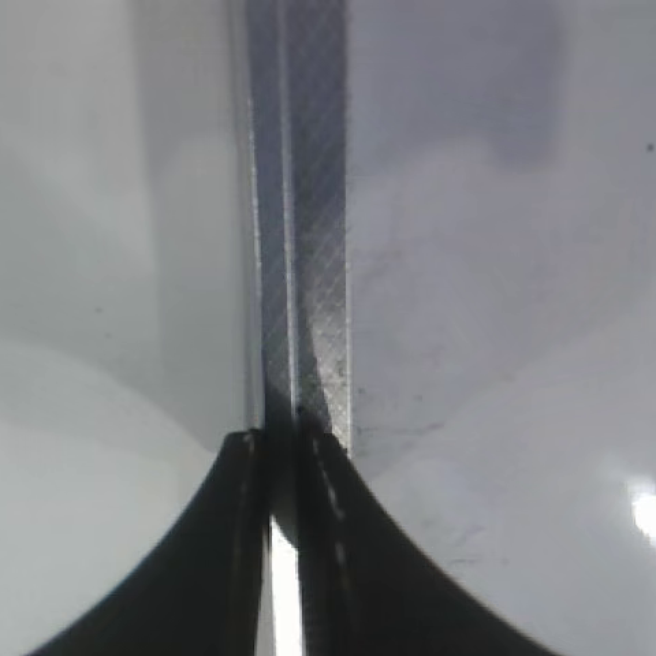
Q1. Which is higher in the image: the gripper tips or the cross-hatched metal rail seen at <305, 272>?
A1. the cross-hatched metal rail seen at <305, 272>

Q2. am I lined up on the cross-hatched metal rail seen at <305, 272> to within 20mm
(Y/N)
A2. N

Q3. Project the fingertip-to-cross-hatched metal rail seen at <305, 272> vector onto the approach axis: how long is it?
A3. 12mm

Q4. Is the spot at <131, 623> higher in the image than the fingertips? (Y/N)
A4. N

